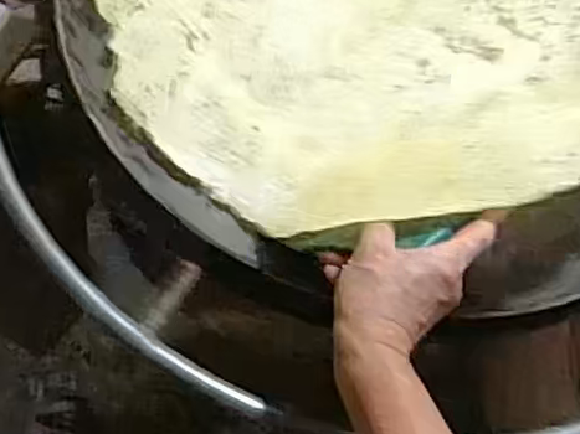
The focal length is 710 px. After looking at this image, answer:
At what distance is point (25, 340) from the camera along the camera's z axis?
131.6cm

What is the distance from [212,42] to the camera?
0.627 metres

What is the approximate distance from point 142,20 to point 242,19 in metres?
0.095

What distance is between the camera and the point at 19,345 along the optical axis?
4.304 ft

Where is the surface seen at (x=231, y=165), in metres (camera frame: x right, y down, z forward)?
(-0.050, -0.044, 0.584)

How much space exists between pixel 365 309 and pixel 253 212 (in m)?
0.135

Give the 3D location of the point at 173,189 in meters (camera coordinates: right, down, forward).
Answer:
(-0.098, -0.024, 0.575)

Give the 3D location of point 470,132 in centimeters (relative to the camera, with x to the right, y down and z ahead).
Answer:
(14.1, -7.2, 60.5)

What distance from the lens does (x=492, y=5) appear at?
706 millimetres

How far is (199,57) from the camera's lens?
0.616 metres

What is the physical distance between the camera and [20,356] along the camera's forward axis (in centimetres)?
131.0

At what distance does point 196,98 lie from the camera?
599 mm

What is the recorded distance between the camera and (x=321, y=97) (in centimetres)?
63.1

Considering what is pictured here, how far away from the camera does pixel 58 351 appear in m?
1.321
